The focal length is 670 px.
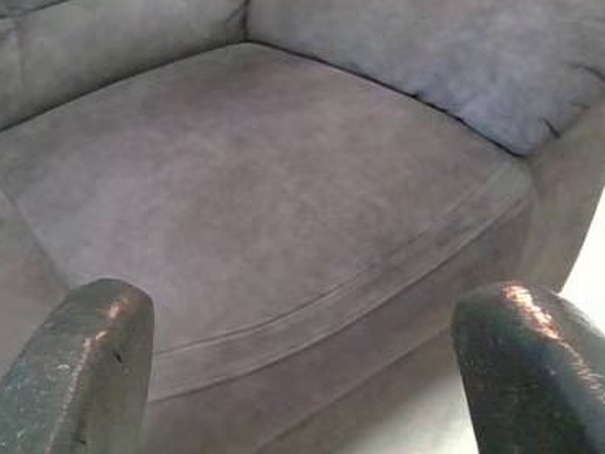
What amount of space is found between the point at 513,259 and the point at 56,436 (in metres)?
0.752

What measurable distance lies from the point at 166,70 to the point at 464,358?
863mm

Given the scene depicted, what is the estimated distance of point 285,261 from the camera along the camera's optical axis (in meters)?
0.600

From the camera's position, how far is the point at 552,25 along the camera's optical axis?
2.292 feet

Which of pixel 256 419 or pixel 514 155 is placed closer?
pixel 256 419

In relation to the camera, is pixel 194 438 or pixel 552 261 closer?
pixel 194 438

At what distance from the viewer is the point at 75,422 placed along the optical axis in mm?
61

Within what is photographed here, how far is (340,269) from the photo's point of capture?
615mm

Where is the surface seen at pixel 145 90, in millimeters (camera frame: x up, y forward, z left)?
(177, 859, 204)

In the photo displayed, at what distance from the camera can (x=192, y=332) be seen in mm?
554

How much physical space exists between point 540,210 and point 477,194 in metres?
0.107

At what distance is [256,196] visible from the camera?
641mm

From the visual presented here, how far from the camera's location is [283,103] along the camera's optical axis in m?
0.774

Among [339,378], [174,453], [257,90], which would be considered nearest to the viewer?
[174,453]

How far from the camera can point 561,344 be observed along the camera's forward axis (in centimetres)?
7.7

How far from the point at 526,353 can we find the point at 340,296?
1.760 ft

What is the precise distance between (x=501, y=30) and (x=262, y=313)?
0.399 meters

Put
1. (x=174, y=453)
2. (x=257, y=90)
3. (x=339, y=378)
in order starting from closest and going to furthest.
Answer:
1. (x=174, y=453)
2. (x=339, y=378)
3. (x=257, y=90)

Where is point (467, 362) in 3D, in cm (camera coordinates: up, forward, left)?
(-2.0, 10.0, -2.5)

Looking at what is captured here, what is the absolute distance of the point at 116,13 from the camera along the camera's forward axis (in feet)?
2.931

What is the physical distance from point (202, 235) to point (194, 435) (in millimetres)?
181

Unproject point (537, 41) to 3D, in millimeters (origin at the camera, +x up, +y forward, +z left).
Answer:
(187, 697, -236)

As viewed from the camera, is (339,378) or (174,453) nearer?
(174,453)
